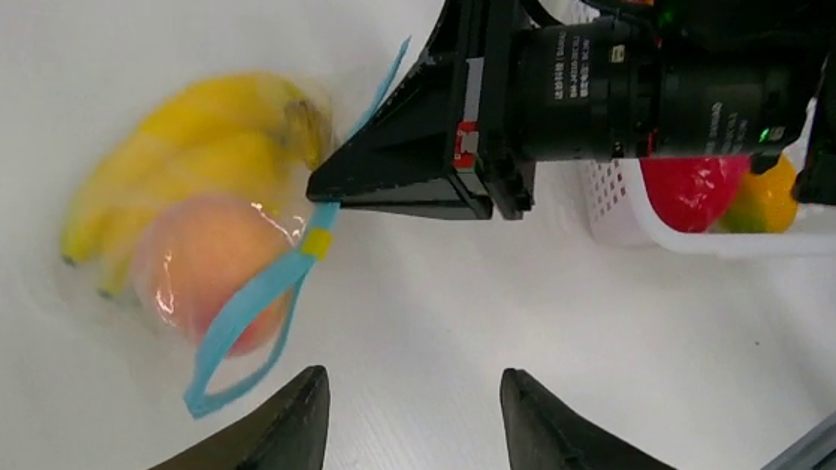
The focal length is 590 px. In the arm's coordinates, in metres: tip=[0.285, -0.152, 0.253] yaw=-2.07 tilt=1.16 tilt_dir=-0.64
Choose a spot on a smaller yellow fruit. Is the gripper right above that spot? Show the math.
Smaller yellow fruit: at (764, 205)
Spot straight below the gripper: (305, 434)
Gap right in the picture ≈ 0.340 m
Gap up in the picture ≈ 0.183 m
Picture right, in the arm's axes = (cos(yaw), sin(yaw)) = (cos(-2.07), sin(-2.07)) = (-0.479, -0.878)
Picture up, in the arm's axes = (-sin(yaw), cos(yaw)) = (0.878, -0.479)
Move = gap right × picture right + gap up × picture up = 0.340 × (-0.479, -0.878) + 0.183 × (0.878, -0.479) = (-0.002, -0.386) m
Goal = tip + move = (0.285, -0.152) + (-0.002, -0.386) = (0.283, -0.538) m
Distance to move = √((-0.002)² + (-0.386)²) = 0.386 m
Lined up (within 0.02 m)? 0.386 ≥ 0.02, so no
